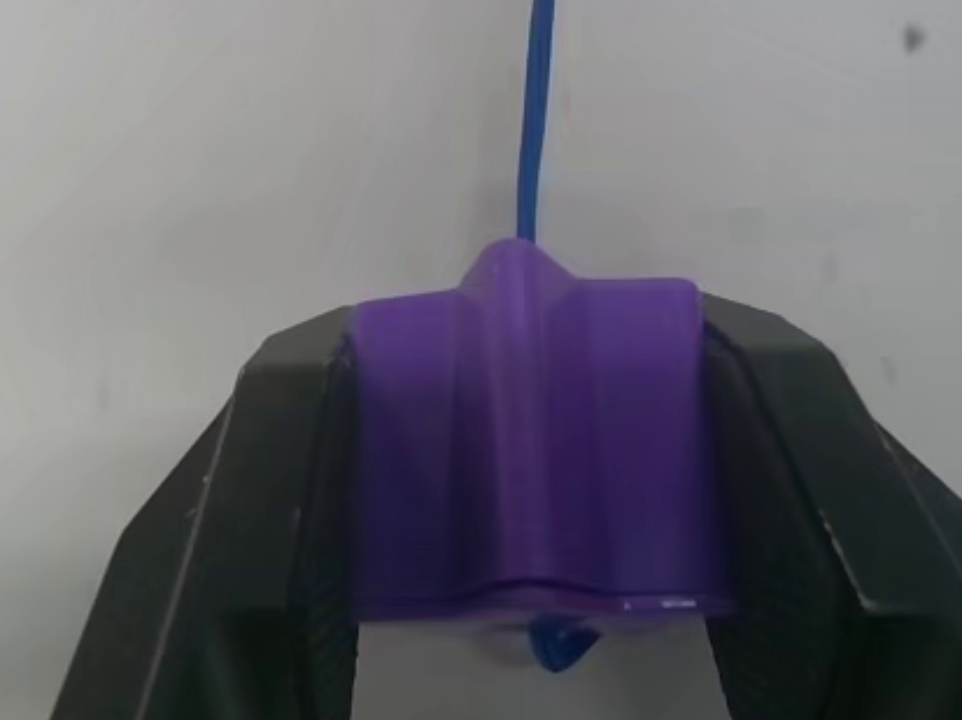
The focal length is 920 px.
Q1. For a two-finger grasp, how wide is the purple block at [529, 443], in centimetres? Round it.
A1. 3 cm.

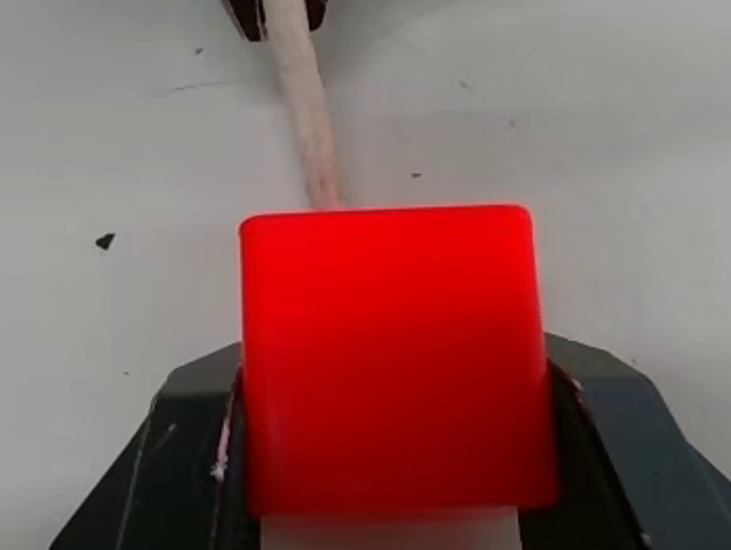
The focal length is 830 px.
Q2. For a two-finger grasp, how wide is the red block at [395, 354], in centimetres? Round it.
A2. 3 cm.

